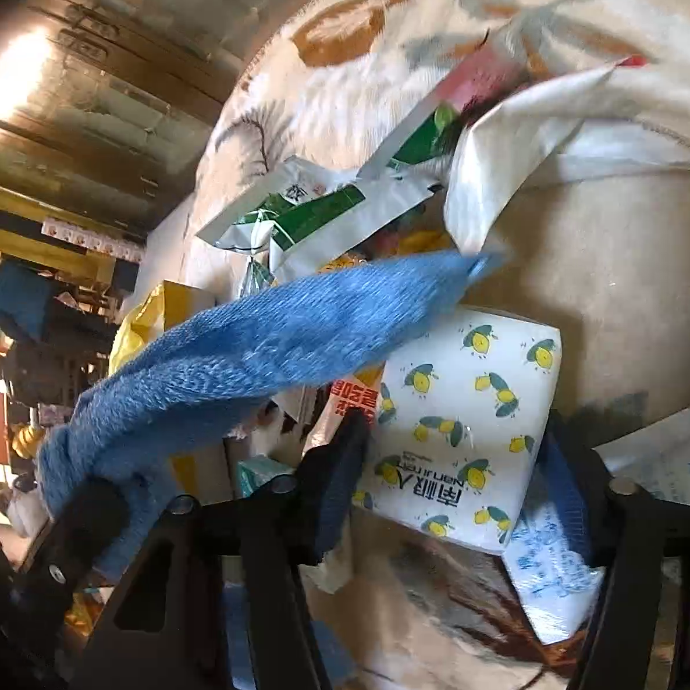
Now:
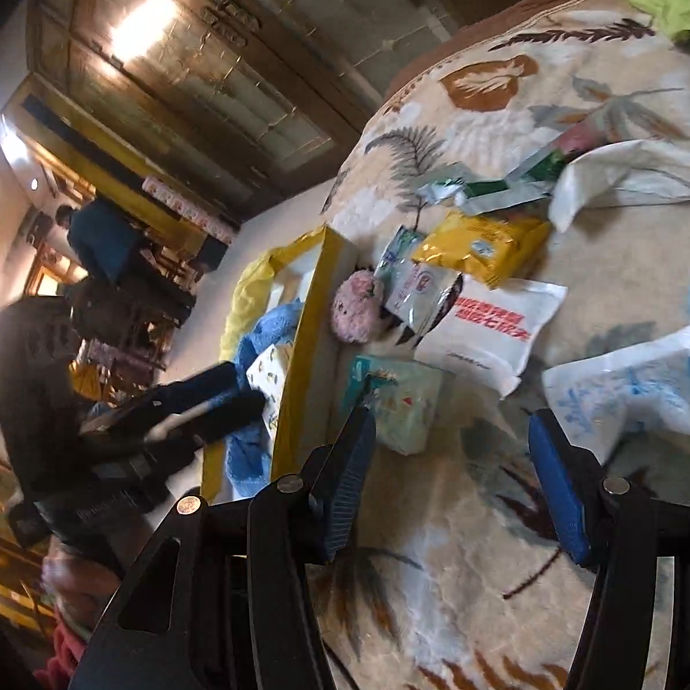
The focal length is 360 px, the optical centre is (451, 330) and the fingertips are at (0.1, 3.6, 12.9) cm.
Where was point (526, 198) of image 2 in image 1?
[396, 209]
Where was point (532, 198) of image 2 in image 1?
[407, 205]
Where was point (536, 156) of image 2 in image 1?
[410, 119]
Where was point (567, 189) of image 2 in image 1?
[471, 177]
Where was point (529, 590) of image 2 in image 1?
out of view
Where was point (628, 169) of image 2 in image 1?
[579, 121]
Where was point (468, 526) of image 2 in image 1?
[431, 654]
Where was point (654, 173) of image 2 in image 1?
[628, 125]
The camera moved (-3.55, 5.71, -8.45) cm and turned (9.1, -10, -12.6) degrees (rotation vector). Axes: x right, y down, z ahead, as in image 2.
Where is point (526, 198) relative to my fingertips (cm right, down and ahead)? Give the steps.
Same point in image 1: (396, 209)
Lens distortion: too large to triangulate
Depth ≈ 20.2 cm
Right of the camera ≈ 4.5 cm
Down from the camera ≈ -8.0 cm
From the fingertips = (right, down, depth) − fingertips = (4.5, -8.0, 20.2) − (0.1, 3.6, 12.9) = (4.4, -11.6, 7.3) cm
Between the fingers? no
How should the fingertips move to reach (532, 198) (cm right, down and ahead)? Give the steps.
Same point in image 1: (407, 205)
Lens distortion: too large to triangulate
Depth ≈ 20.3 cm
Right of the camera ≈ 4.9 cm
Down from the camera ≈ -8.0 cm
From the fingertips = (right, down, depth) − fingertips = (4.9, -8.0, 20.3) − (0.1, 3.6, 12.9) = (4.8, -11.6, 7.4) cm
Between the fingers? no
